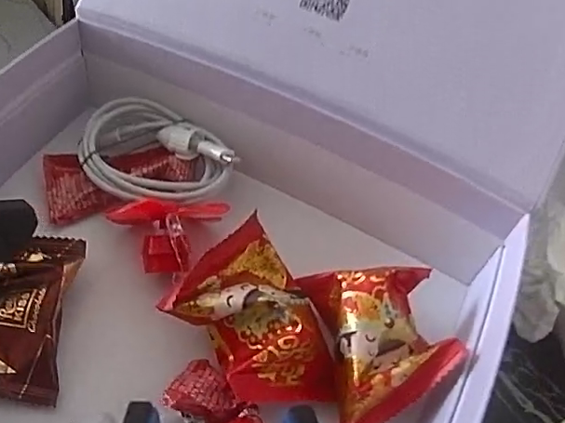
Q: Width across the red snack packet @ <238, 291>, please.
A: Width-wise, the red snack packet @ <238, 291> comes in at 0.039 meters.
